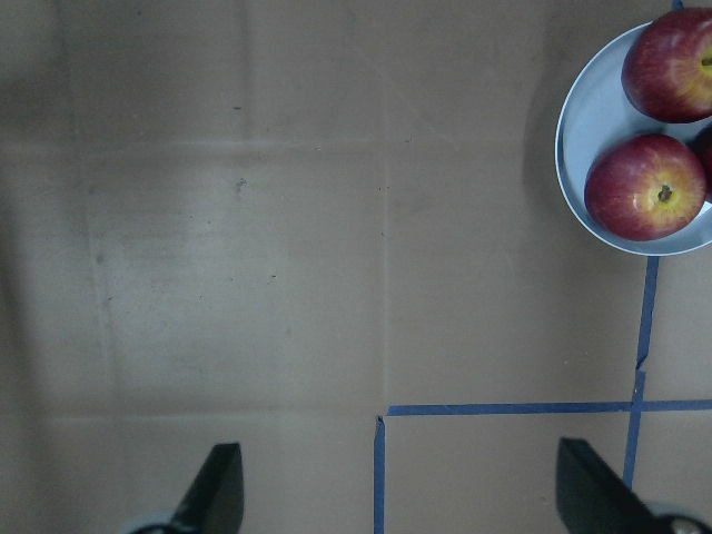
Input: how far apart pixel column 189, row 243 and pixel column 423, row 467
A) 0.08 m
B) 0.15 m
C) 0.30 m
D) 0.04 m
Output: C
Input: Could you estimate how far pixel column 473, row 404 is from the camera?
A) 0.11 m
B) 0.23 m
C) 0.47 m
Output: C
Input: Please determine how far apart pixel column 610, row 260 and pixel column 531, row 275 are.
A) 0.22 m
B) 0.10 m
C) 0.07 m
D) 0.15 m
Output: C
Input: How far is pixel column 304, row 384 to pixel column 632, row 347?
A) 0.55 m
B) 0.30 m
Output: B
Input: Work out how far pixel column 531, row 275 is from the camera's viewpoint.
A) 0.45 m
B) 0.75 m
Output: A
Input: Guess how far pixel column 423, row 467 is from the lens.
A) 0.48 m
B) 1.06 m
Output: A
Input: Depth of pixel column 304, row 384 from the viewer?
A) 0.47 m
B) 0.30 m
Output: A
